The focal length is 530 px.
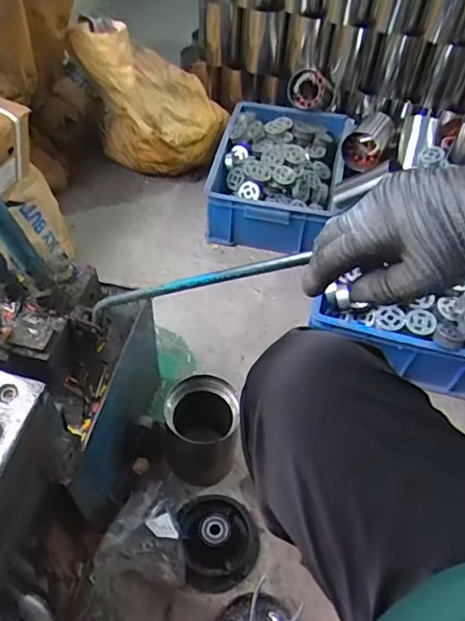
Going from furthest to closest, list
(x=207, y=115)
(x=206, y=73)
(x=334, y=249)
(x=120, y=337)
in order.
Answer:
(x=206, y=73) → (x=207, y=115) → (x=120, y=337) → (x=334, y=249)

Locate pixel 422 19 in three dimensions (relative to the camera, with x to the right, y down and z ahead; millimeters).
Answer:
(491, -751, 1389)

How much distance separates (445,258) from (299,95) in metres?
1.249

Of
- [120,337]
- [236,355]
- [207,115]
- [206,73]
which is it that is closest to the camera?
[120,337]

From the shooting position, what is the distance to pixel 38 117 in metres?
1.307

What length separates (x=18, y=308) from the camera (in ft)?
2.209

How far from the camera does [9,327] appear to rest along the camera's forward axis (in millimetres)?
654

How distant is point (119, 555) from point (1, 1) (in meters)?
0.989

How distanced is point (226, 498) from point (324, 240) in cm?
61.0

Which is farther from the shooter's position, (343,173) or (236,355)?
(343,173)

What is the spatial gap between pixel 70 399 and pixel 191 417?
0.301 m

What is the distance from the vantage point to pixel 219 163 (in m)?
1.296

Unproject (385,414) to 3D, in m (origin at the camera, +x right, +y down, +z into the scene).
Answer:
(0.127, 0.087, 0.440)

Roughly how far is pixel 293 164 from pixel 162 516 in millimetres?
845

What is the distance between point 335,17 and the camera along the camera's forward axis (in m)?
1.428

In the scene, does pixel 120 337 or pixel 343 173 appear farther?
pixel 343 173

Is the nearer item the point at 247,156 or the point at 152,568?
the point at 152,568

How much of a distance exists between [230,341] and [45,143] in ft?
2.344

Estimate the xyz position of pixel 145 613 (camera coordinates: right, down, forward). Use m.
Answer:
(-0.131, 0.453, 0.776)

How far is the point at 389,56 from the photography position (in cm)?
162.1

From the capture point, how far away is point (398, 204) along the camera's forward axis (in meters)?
0.360

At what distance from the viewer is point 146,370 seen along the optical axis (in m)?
0.916

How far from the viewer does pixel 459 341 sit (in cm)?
94.0
